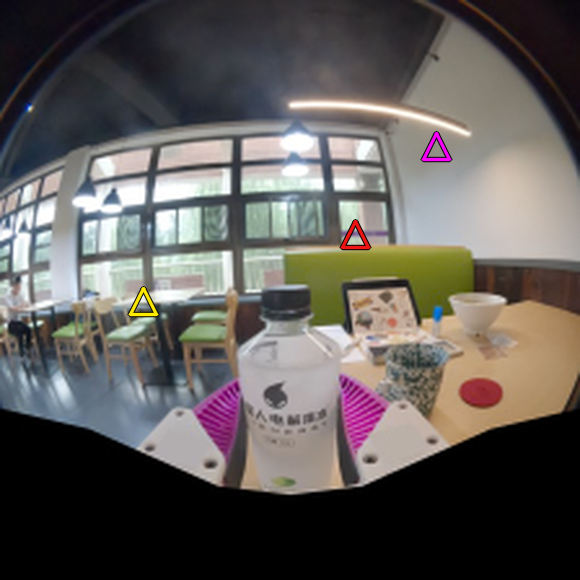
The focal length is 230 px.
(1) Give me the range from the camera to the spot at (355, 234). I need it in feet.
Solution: 10.3
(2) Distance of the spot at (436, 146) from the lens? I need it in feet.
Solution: 5.2
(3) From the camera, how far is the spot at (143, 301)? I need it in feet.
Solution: 5.4
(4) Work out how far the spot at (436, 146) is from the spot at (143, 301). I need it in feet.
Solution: 10.4
